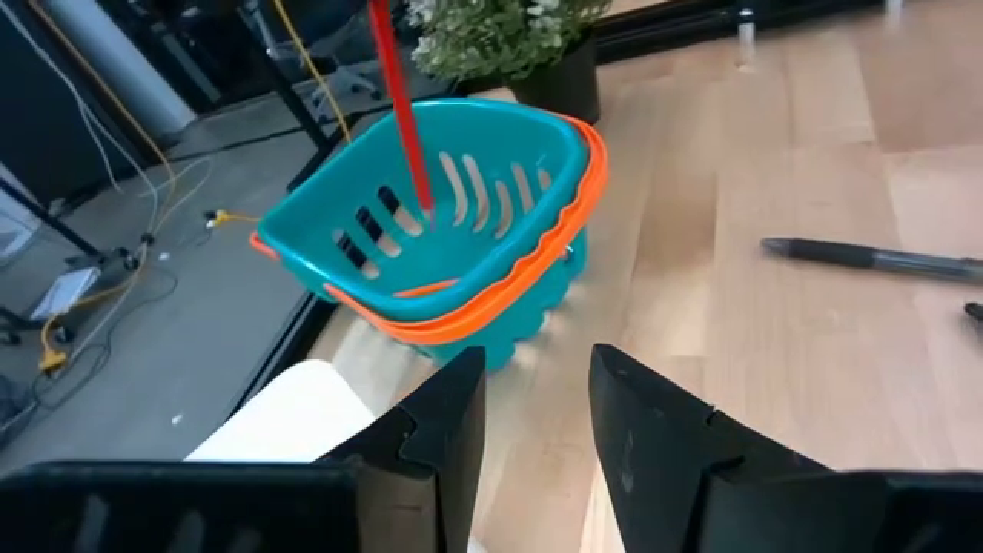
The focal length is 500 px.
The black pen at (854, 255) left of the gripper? No.
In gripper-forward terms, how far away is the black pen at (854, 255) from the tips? 15.5 cm.
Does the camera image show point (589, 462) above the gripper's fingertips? No.
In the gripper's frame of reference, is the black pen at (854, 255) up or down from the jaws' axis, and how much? Down 2.0 cm.
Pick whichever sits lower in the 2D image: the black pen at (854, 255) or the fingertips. The fingertips.
